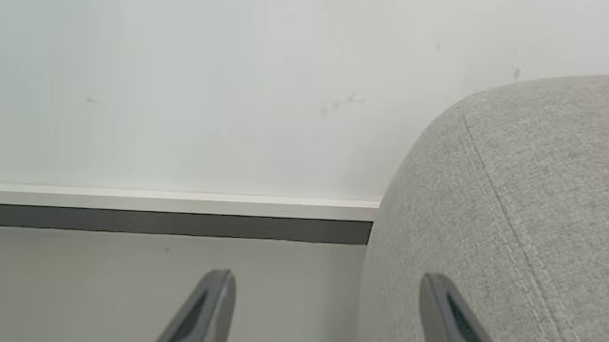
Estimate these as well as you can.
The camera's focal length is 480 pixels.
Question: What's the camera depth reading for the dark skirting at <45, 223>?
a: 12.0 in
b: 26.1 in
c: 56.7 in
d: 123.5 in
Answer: b

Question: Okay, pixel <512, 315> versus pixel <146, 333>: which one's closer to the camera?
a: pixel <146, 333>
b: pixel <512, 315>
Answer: b

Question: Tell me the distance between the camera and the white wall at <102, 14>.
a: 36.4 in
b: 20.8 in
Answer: b

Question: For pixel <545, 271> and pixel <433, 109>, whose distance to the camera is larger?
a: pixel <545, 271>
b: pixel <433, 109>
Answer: b

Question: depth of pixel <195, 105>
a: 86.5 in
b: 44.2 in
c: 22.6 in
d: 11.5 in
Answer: c

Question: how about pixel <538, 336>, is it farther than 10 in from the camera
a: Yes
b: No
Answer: b

